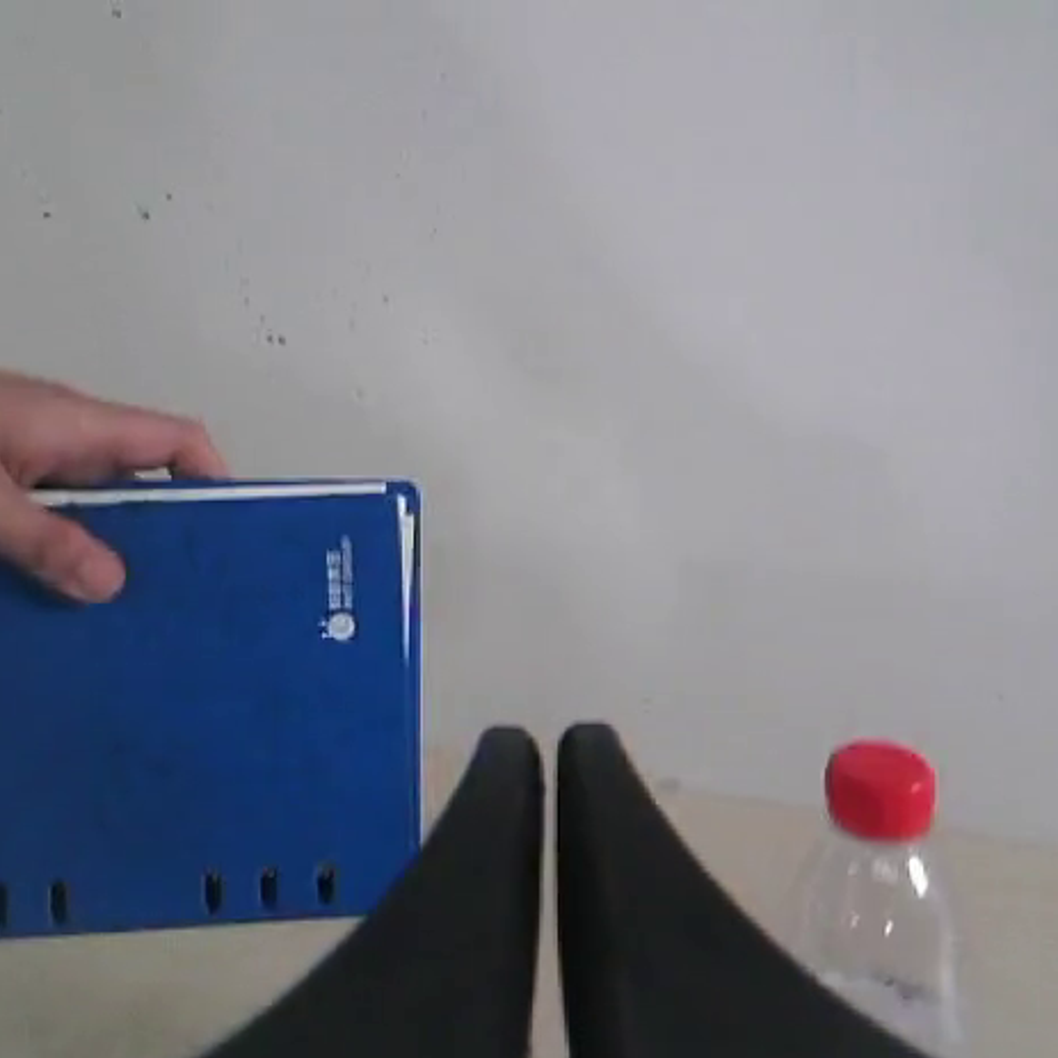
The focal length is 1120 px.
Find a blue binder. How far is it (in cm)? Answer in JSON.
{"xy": [190, 752], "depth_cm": 35.4}
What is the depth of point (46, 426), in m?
0.353
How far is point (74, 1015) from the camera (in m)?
0.587
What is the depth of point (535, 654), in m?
0.786
